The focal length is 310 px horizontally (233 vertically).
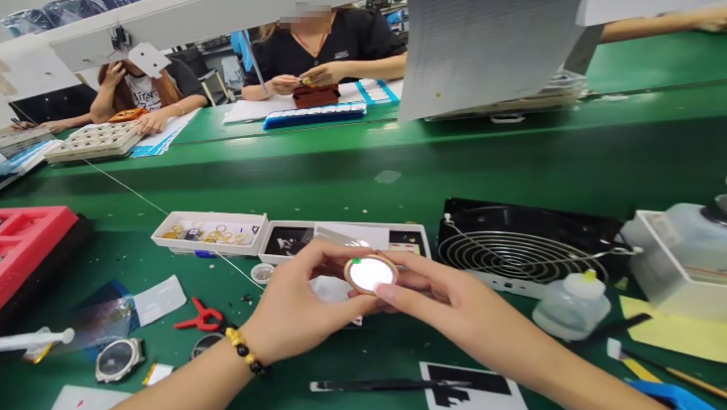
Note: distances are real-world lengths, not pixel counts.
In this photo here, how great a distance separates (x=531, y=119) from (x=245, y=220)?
1.999ft

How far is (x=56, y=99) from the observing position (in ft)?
3.128

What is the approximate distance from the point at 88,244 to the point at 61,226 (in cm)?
10.4

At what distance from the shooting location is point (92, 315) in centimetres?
36.5

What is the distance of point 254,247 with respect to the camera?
422 millimetres

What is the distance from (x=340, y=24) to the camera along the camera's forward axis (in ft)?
2.825

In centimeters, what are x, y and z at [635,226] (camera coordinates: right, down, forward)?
(25.3, 1.9, 44.2)

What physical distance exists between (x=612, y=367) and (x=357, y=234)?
237mm

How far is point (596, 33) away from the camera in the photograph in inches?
26.18

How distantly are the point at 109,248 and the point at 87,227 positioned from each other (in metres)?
0.105

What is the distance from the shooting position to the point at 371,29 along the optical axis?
85.6 centimetres

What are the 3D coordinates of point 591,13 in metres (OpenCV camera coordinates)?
(0.152, -0.178, 0.257)

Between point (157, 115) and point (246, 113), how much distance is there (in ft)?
1.043

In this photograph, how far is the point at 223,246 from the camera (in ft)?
1.403

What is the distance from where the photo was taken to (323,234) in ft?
1.501

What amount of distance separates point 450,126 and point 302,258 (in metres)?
0.590

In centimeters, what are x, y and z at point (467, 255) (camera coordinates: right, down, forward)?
(9.3, 6.2, 38.7)

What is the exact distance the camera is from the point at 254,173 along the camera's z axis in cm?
110.1
